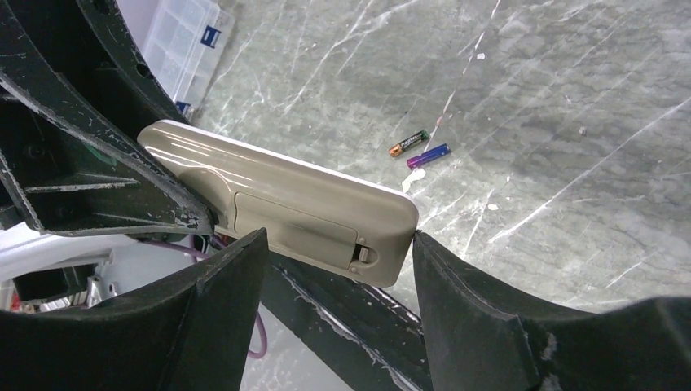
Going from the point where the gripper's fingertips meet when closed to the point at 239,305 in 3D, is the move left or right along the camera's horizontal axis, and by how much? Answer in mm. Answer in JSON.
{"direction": "left", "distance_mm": 30}

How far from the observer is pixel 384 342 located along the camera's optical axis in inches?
14.85

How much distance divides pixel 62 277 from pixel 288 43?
68.6 cm

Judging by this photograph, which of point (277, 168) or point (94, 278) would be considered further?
point (94, 278)

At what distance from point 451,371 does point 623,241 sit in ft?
0.857

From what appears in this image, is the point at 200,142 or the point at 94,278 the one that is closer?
the point at 200,142

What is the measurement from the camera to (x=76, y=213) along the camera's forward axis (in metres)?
0.167

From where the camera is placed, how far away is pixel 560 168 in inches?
11.65

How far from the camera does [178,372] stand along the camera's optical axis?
0.074 meters

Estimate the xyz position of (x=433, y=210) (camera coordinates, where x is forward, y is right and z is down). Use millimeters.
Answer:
(354, 81, 17)

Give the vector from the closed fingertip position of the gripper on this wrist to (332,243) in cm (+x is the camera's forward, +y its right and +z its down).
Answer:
(0.2, -0.2, 0.3)

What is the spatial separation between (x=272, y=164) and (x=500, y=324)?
0.366 ft

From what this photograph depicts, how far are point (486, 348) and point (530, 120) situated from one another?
0.953 ft

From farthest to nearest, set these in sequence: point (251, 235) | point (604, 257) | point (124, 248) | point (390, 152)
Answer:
point (124, 248)
point (390, 152)
point (604, 257)
point (251, 235)

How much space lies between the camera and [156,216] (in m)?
0.160

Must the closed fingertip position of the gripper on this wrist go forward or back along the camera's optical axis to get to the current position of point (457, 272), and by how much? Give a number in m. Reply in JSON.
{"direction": "back", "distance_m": 0.053}

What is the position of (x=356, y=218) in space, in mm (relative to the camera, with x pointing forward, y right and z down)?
(144, 2, 10)

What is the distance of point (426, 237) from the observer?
133mm

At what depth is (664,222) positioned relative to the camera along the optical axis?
26.0 centimetres

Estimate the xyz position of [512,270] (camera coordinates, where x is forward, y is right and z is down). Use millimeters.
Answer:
(314, 143, 68)

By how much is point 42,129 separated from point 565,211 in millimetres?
345

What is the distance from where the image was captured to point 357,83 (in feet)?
1.321

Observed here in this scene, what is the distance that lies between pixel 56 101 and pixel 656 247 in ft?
1.227

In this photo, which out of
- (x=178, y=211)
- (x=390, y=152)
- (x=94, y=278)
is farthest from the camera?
(x=94, y=278)

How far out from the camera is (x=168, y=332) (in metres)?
0.070

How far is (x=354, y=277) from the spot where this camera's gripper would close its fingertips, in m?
0.022

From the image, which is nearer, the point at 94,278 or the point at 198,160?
the point at 198,160
